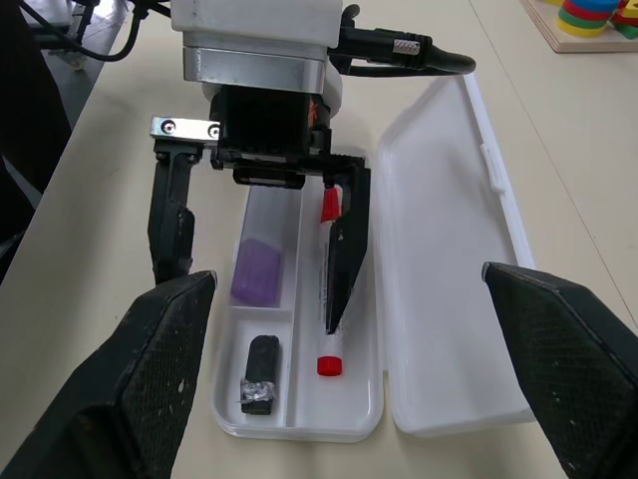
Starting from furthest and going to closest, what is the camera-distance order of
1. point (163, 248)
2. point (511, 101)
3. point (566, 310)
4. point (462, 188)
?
point (511, 101) > point (462, 188) > point (163, 248) > point (566, 310)

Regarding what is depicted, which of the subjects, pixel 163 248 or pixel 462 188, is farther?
pixel 462 188

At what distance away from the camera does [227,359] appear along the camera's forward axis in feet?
0.715

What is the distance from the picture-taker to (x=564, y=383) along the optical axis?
7.0cm

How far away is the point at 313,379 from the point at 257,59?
0.162m

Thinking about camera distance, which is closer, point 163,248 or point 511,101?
point 163,248

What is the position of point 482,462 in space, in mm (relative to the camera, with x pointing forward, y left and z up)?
(192, -84, -110)

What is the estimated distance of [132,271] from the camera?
0.820ft

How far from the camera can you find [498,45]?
424mm

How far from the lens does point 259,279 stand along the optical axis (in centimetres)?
23.1

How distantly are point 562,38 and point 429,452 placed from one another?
0.442 m

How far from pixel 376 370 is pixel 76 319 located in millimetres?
178

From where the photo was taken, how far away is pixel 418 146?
24.7cm

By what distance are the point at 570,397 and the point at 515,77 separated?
1.341ft

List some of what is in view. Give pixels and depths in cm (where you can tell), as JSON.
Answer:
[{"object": "small eraser", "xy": [261, 370], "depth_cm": 20.6}, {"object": "red marker", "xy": [330, 349], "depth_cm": 21.4}, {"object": "pencil case", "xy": [439, 300]}]

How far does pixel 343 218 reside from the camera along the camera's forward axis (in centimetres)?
18.2

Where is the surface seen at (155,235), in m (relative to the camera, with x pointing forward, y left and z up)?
(0.154, 0.063, 0.002)

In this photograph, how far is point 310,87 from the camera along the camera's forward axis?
119mm
